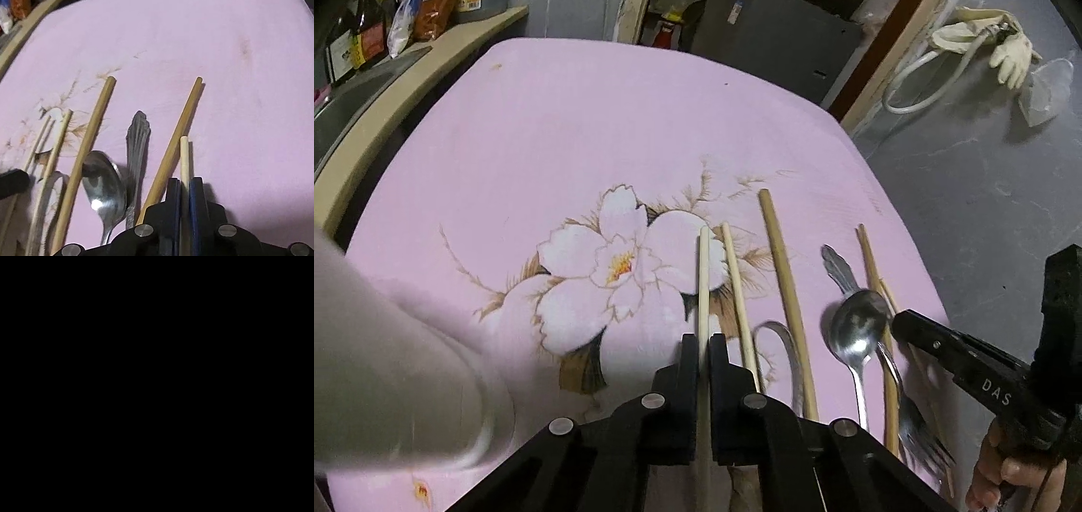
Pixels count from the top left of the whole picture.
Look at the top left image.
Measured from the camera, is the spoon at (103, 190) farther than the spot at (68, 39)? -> no
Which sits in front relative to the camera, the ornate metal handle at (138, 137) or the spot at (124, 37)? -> the ornate metal handle at (138, 137)
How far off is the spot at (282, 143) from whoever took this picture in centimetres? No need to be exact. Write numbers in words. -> twelve centimetres
